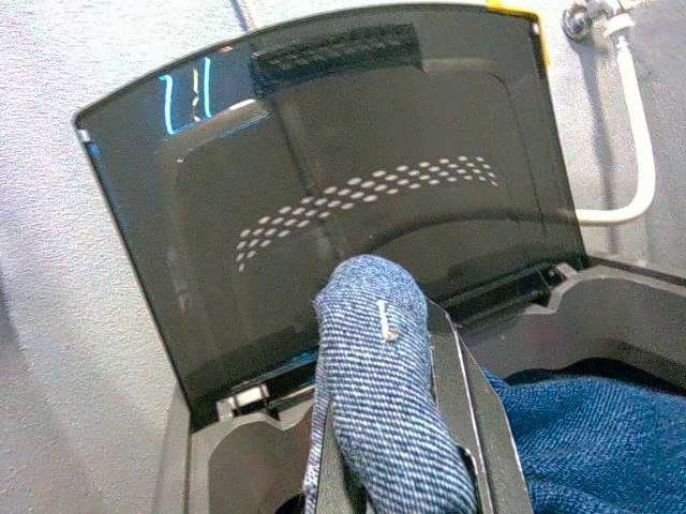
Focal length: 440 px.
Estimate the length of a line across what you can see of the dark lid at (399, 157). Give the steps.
True size ≈ 42.2 cm
Opposite edges: (135, 264), (549, 97)
Size in pixels = sqrt((549 - 135)^2 + (264 - 97)^2) = 446 px
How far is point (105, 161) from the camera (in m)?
0.333
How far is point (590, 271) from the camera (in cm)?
44.4
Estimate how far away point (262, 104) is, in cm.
35.4
